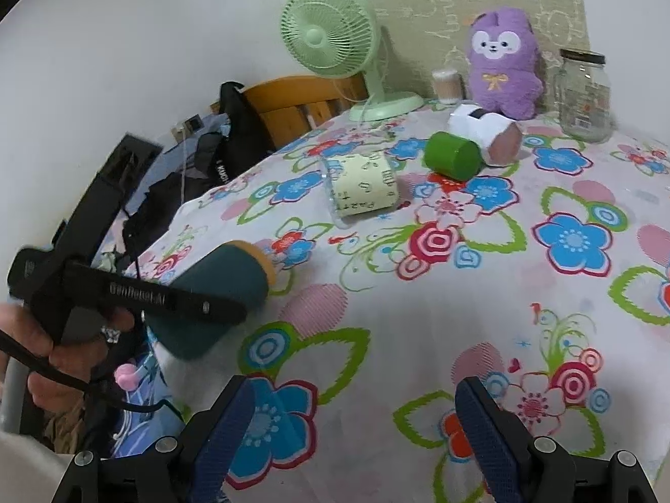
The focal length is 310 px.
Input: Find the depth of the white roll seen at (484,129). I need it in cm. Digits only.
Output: 29.2
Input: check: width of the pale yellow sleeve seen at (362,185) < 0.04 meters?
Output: no
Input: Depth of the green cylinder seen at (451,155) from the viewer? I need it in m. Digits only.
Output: 0.298
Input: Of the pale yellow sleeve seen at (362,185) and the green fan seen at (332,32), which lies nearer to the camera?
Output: pale yellow sleeve
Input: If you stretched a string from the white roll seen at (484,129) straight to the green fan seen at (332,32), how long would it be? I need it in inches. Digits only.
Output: 14.1
